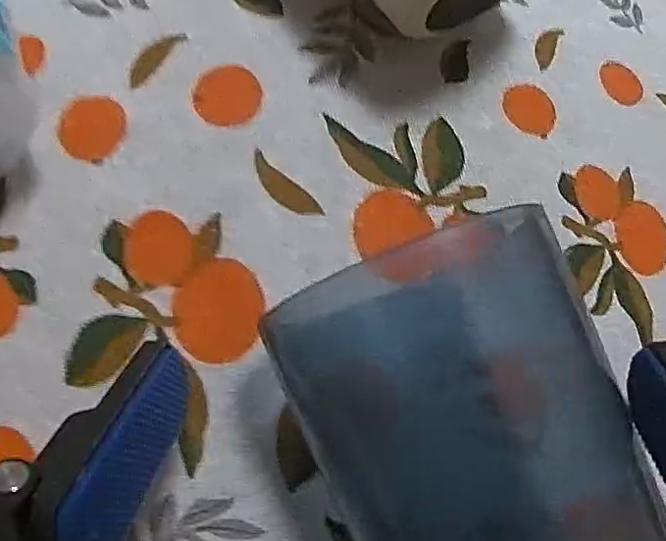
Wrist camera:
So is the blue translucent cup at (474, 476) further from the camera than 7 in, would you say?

no

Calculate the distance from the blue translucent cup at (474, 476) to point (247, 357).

2.9 in

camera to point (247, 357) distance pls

6.0 in

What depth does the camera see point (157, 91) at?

6.6 in

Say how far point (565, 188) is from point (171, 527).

6.1 in

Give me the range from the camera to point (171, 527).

5.4 in

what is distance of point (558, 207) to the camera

7.2 in

